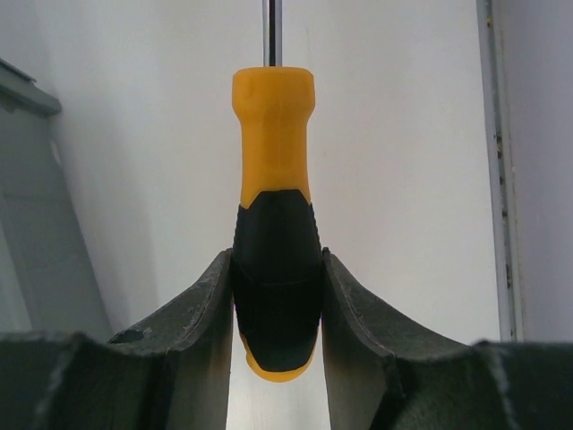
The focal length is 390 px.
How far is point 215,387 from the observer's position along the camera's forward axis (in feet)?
0.287

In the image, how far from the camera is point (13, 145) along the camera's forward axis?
36.8cm

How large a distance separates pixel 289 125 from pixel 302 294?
2.09 inches

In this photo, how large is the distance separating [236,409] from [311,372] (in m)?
0.102

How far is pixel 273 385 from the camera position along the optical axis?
471 mm

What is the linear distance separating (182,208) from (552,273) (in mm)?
456

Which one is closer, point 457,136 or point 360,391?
point 360,391

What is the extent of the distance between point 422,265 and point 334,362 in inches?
16.13

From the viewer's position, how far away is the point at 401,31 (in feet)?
1.604

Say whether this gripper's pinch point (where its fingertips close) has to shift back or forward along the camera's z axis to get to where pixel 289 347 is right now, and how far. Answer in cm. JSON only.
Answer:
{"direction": "back", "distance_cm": 2.0}

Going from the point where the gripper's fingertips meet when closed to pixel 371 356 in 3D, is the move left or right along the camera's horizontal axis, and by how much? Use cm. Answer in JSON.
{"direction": "right", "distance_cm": 1.7}

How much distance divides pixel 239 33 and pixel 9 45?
284 mm

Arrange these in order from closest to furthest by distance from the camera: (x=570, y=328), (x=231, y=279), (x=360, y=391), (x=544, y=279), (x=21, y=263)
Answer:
(x=360, y=391) → (x=231, y=279) → (x=21, y=263) → (x=570, y=328) → (x=544, y=279)

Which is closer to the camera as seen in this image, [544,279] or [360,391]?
[360,391]

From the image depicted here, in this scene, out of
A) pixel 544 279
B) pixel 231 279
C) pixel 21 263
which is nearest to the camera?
pixel 231 279

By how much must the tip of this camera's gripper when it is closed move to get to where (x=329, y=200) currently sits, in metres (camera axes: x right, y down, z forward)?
(0.056, -0.035, 0.331)

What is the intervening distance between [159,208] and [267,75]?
0.390 metres

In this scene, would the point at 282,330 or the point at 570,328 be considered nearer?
the point at 282,330

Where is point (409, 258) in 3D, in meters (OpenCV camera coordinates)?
(0.154, 0.054, 0.483)

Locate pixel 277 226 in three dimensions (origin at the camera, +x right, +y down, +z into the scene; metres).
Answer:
(-0.003, 0.003, 0.120)

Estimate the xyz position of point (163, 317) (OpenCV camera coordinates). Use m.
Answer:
(-0.027, 0.022, 0.084)

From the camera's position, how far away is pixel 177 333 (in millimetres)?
73

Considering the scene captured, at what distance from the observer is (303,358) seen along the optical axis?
0.133 m

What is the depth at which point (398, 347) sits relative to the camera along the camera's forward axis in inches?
2.54

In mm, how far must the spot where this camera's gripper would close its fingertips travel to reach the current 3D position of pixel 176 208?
349

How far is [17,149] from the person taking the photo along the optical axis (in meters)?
0.374

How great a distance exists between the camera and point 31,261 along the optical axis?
34.1 cm
